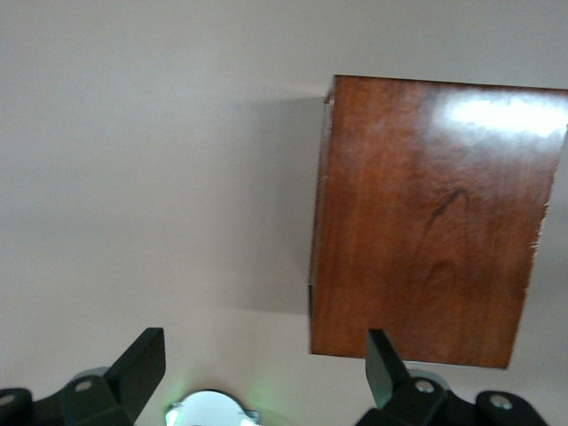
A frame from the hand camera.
Is the point at (212, 161) at a shallower depth than the box at (426, 222)?
(A) Yes
(B) No
=> B
What is the distance between the camera and the point at (540, 302)?
(A) 29.2 cm
(B) 42.9 cm
(C) 62.9 cm
(D) 92.4 cm
=> C
Please determine how far apart the point at (392, 201) and the point at (475, 162) are.
(A) 17.3 cm
(B) 10.0 cm
(C) 5.8 cm
=> B
Let me know the depth of the point at (475, 162).
(A) 17.7 cm
(B) 83.5 cm
(C) 181.4 cm
(D) 38.4 cm
=> D
